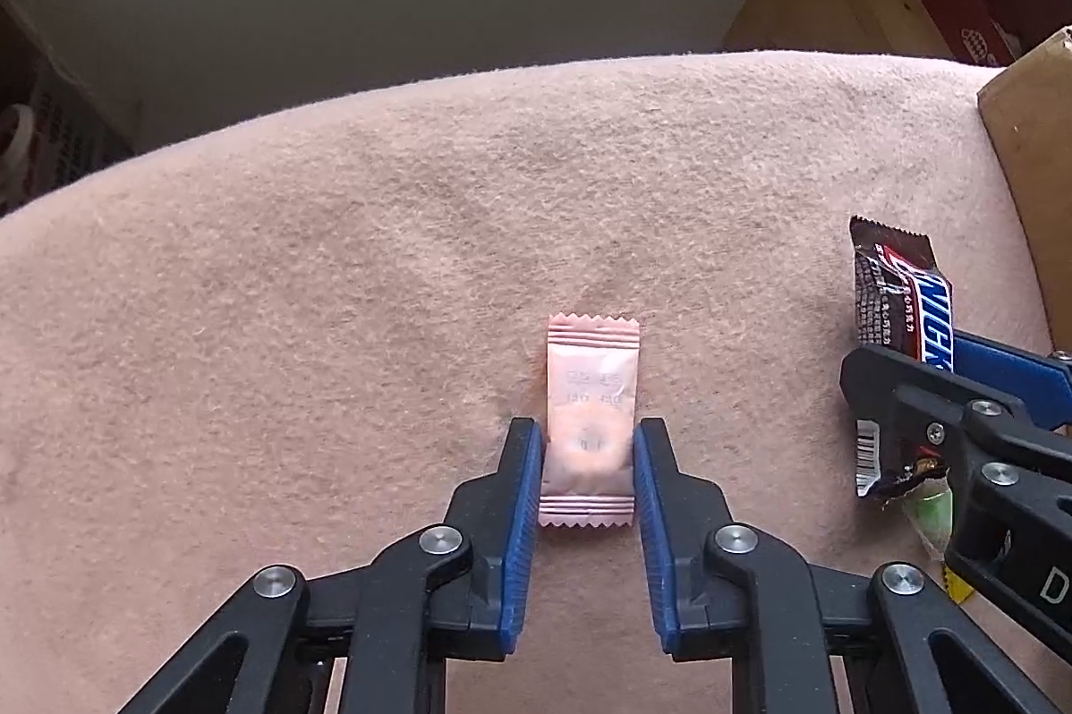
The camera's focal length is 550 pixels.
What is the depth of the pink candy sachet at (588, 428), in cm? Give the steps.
True size ≈ 4.9 cm
Endpoints: (585, 527), (593, 317)
Size in the image = √((593 − 585)² + (527 − 317)²) = 210 px
Depth = focal length × true size / size in the image = 550 × 4.9 / 210 = 12.8 cm
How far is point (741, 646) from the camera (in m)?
0.064
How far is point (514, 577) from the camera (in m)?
0.075
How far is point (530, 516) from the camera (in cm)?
9.1
